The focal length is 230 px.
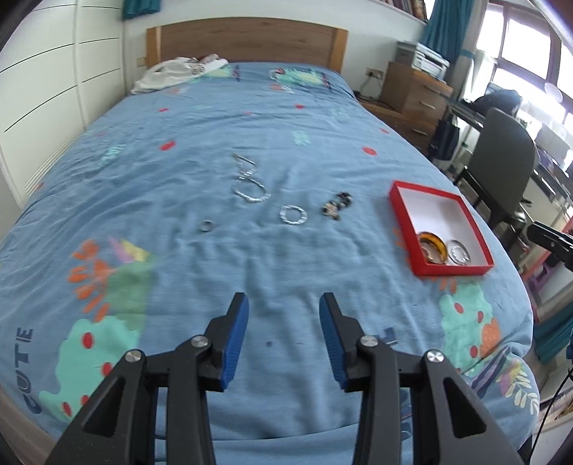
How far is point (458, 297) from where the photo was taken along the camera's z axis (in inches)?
11.52

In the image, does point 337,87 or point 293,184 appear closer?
point 293,184

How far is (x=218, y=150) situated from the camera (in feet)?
1.561

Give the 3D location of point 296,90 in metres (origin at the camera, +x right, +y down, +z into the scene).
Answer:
(0.056, -0.760, 1.046)

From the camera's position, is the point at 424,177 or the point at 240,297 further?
the point at 424,177

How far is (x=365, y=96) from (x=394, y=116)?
34.7 centimetres

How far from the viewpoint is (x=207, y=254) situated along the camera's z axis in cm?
29.9

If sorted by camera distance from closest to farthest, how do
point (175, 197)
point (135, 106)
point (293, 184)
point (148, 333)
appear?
1. point (148, 333)
2. point (175, 197)
3. point (293, 184)
4. point (135, 106)

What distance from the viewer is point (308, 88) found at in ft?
3.748

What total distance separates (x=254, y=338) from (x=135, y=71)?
7.082ft

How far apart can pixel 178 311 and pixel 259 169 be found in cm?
30.6

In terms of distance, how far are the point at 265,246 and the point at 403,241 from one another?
0.776ft

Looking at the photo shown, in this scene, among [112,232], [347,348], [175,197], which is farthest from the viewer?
[175,197]

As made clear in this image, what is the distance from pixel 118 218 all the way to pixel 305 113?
711 mm

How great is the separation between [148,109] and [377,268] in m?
0.995

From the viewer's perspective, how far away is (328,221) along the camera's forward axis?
362 mm

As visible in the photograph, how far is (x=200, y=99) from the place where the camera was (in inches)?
31.27

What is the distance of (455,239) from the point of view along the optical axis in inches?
15.18

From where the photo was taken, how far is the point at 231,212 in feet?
1.160

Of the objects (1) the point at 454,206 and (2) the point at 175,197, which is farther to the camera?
(1) the point at 454,206

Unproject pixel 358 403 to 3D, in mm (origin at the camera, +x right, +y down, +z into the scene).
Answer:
(83, 195, 197)

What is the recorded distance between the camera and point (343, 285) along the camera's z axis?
0.955ft

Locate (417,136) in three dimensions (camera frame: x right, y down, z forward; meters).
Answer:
(1.153, -0.851, 1.638)
